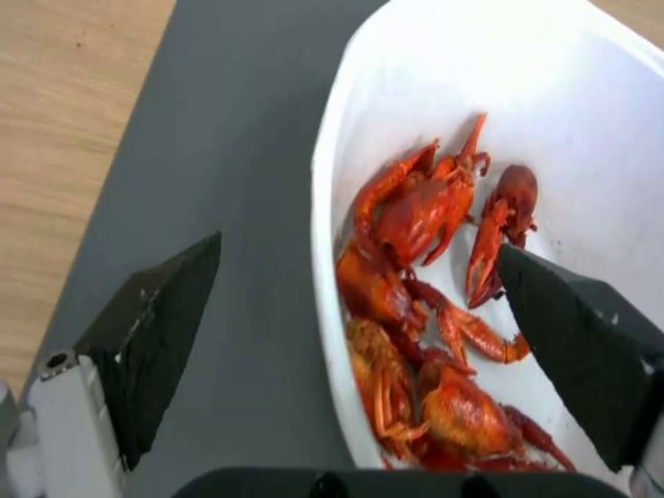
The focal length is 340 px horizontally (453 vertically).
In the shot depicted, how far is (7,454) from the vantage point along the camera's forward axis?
65 millimetres

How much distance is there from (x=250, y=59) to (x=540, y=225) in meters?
0.23

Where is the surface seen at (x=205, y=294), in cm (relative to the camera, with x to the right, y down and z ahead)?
(-4.3, 1.2, 11.4)

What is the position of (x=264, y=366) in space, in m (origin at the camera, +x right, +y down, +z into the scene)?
(-0.038, 0.049, 0.186)

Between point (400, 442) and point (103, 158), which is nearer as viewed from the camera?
point (400, 442)

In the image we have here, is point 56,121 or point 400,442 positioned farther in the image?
point 56,121

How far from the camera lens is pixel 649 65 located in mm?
173

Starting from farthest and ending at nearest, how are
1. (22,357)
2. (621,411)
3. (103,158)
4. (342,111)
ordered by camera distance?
(103,158), (22,357), (342,111), (621,411)

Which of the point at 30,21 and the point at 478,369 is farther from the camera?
the point at 30,21

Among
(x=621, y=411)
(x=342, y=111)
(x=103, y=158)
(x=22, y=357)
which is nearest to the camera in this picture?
(x=621, y=411)

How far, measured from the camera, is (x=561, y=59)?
0.19 meters

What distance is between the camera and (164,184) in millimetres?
208

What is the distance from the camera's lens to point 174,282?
0.09m

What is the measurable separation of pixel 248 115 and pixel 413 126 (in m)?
0.12

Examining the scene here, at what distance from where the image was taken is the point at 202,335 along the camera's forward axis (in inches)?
7.25

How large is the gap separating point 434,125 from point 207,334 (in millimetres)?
164

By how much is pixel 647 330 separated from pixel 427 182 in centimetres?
13.2

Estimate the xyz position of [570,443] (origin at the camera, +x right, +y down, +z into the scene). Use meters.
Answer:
(0.136, 0.083, 0.189)

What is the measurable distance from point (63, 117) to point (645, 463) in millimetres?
292

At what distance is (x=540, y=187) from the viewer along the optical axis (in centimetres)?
21.7

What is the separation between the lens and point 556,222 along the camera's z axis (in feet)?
0.71

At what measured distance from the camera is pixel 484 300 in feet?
0.64

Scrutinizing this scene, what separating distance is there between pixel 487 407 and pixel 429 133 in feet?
0.41
